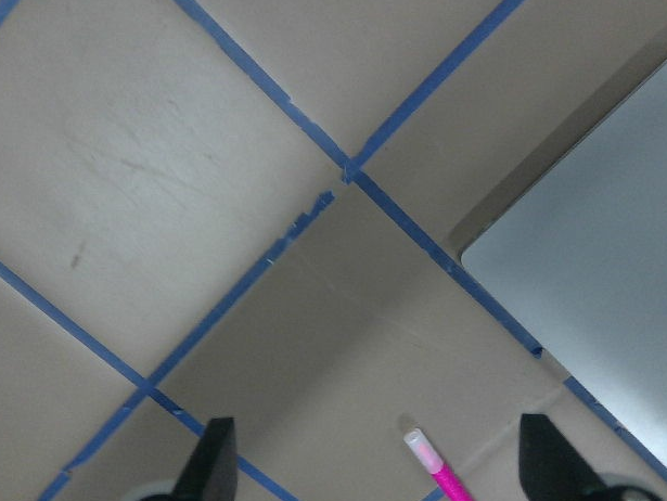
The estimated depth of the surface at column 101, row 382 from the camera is 16 inches.
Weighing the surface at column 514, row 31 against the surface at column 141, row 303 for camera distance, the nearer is the surface at column 514, row 31.
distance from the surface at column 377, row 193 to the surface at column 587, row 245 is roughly 6 inches
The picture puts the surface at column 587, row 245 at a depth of 14 inches.
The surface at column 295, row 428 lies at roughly 16 inches from the camera.
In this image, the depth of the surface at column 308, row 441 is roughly 17 inches.
